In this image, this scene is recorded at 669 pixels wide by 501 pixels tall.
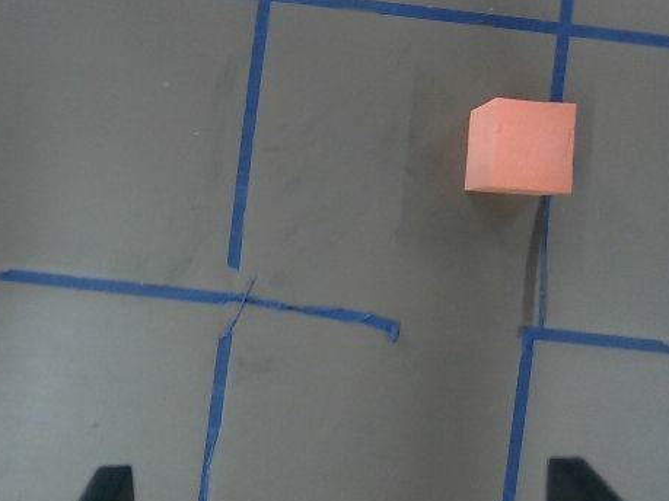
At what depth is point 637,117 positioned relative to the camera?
54.5 cm

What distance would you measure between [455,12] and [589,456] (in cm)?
36.5

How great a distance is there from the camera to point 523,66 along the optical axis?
1.759 feet

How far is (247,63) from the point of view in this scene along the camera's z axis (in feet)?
1.699

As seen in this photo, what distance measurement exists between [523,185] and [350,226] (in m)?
0.132

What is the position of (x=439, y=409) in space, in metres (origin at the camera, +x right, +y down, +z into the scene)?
(0.082, 0.126, 0.544)

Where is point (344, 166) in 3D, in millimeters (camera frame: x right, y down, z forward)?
(8, -65, 528)

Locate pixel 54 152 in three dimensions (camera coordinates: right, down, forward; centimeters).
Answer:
(-21.7, -7.6, 50.9)

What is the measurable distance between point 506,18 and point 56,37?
349 mm

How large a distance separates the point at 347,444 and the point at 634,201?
0.296m

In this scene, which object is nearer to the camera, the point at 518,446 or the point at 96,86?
the point at 96,86

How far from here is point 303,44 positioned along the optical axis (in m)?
0.521

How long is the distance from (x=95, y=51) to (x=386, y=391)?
0.349 meters

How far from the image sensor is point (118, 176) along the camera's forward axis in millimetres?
514

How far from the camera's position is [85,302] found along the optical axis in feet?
1.694

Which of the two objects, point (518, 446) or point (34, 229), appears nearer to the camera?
point (34, 229)

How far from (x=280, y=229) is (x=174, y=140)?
0.108 meters

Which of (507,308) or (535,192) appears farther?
(507,308)

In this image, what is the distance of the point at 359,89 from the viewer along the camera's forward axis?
1.727 feet

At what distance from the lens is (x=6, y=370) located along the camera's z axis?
51.4cm

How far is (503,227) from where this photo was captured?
541mm
